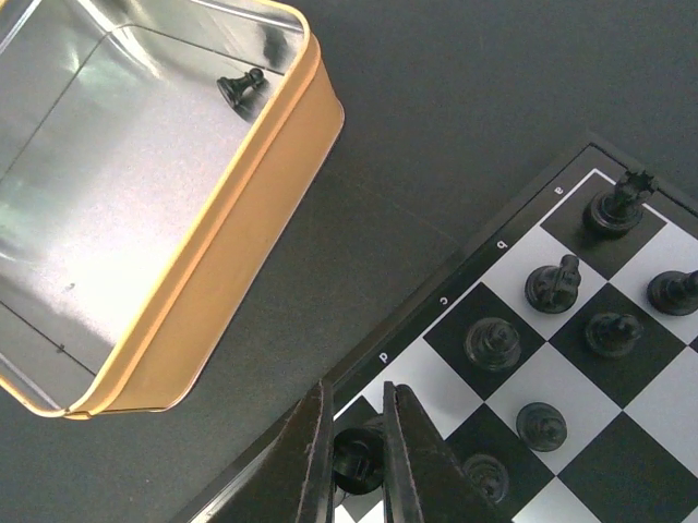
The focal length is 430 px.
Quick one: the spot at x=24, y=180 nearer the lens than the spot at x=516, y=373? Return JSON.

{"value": false}

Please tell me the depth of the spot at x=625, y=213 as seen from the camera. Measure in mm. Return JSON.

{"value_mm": 150}

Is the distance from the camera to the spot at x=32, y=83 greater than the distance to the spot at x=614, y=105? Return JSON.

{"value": true}

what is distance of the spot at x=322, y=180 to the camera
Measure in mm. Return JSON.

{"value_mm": 211}

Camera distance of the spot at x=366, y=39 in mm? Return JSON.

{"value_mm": 230}

